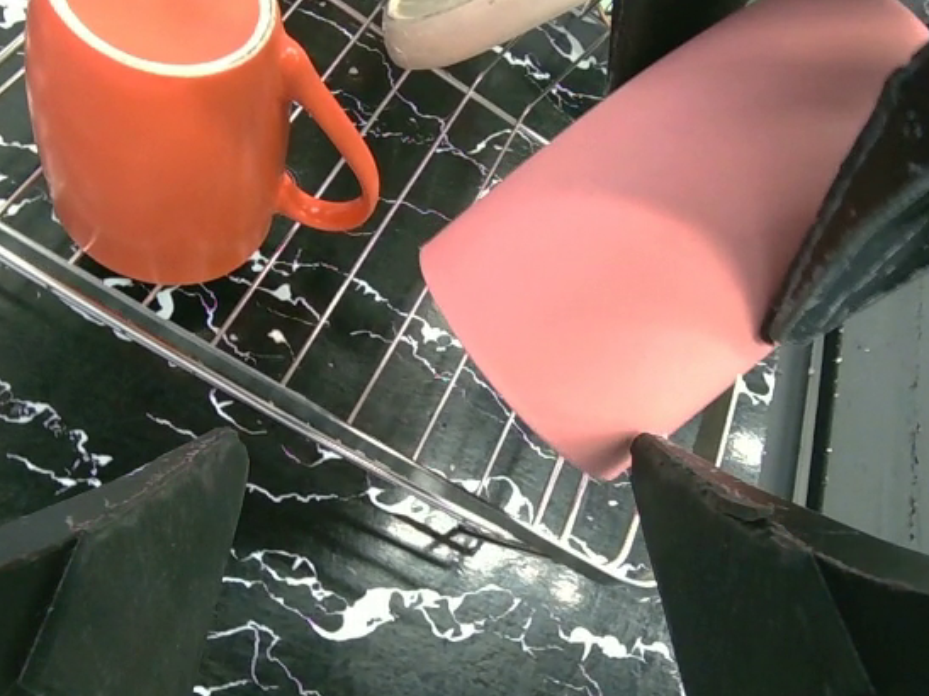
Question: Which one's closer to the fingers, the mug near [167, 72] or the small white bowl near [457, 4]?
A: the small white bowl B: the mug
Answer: B

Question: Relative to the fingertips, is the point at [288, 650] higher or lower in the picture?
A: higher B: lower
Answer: B

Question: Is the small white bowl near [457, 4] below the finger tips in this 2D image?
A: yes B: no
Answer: B

